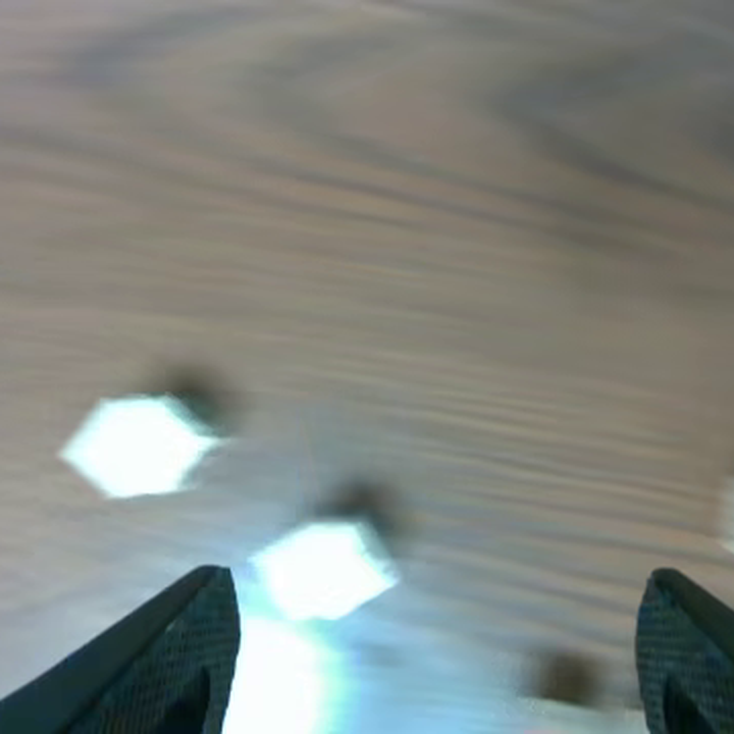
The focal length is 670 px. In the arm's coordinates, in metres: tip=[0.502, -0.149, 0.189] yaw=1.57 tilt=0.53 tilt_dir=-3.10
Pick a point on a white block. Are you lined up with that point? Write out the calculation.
White block: pixel (137, 445)
Spot straight below the gripper: (441, 479)
Error right in the picture ≈ -0.124 m
Error up in the picture ≈ 0.014 m
Picture right, in the arm's axes = (cos(yaw), sin(yaw)) = (cos(1.57), sin(1.57)) = (0.001, 1.000)
Picture up, in the arm's axes = (-sin(yaw), cos(yaw)) = (-1.000, 0.001)
Move = error right · picture right + error up · picture up = -0.124 · (0.001, 1.000) + 0.014 · (-1.000, 0.001) = (-0.014, -0.124) m
New position = tip + move = (0.502, -0.149) + (-0.014, -0.124) = (0.488, -0.273) m
Length of the move = √((-0.014)² + (-0.124)²) = 0.125 m
Lined up (within 0.02 m)? 0.125 ≥ 0.02, so no
